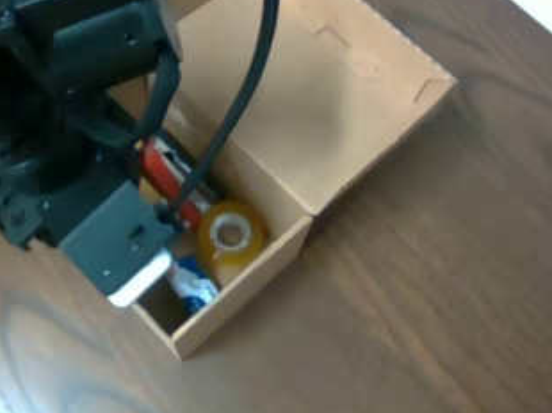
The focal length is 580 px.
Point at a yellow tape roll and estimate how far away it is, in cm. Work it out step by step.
Position in the image: (230, 232)
Edges: (201, 265), (254, 212)
Apparent size = √((254 - 201)² + (265 - 212)²) = 75 px
Physical size ≈ 6.4 cm
Depth = focal length · physical size / apparent size = 580 · 6.4 / 75 = 49.5 cm
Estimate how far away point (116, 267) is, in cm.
31.3
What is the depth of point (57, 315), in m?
0.490
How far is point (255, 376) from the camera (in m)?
0.476
